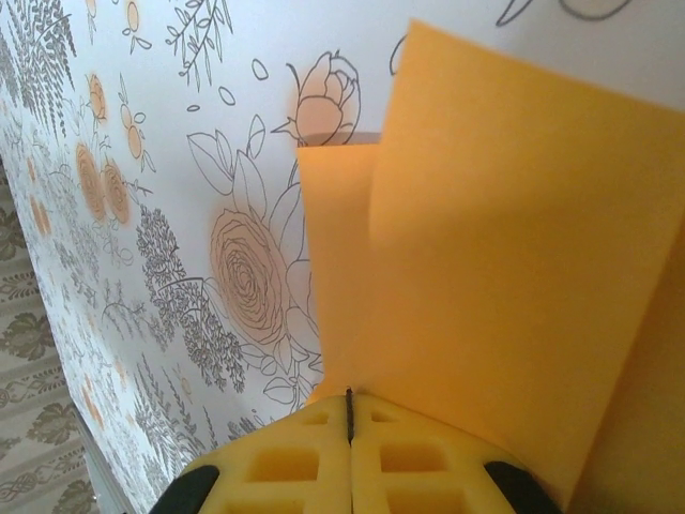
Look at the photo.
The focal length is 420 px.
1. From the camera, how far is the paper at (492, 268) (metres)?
It's 0.059 m away.
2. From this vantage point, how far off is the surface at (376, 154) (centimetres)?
The camera is 6.9 cm from the surface at (376, 154).
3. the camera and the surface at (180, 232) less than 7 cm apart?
No
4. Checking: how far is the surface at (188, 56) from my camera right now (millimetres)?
The depth is 109 mm.
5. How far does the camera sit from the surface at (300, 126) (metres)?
Looks like 0.084 m.
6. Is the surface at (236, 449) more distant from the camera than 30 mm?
Yes
